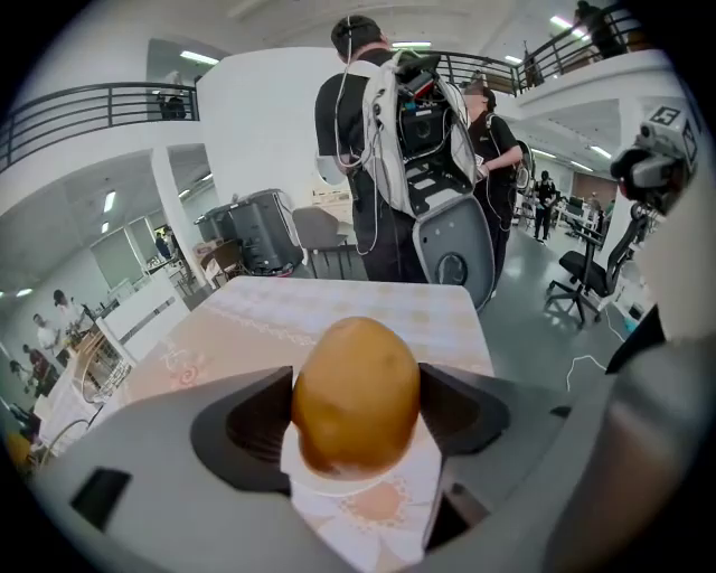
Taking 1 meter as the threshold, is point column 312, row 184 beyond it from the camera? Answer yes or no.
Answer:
yes
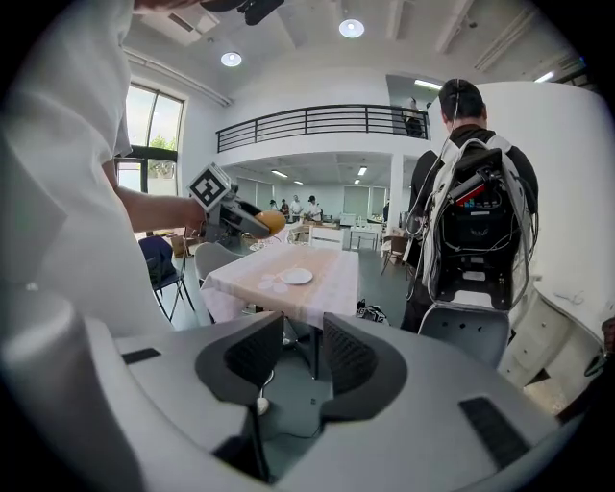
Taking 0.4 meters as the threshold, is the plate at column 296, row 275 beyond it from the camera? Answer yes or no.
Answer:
yes
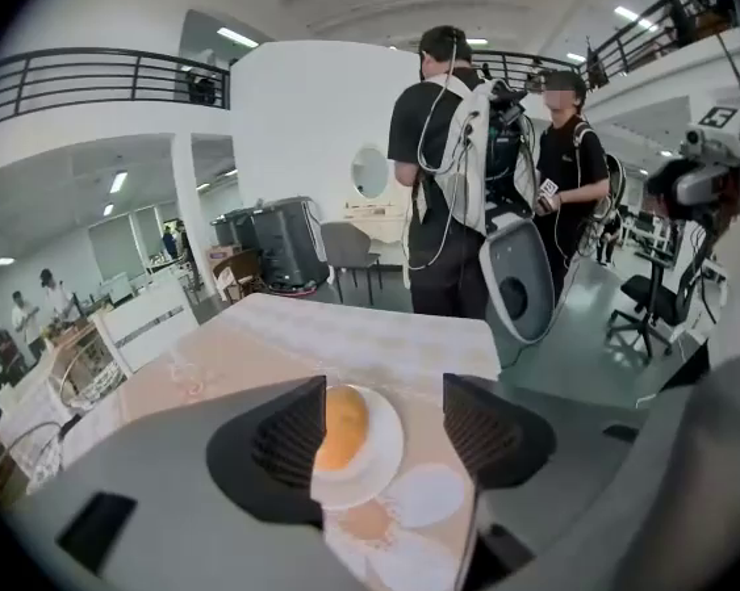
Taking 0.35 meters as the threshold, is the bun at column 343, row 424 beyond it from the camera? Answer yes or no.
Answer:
no
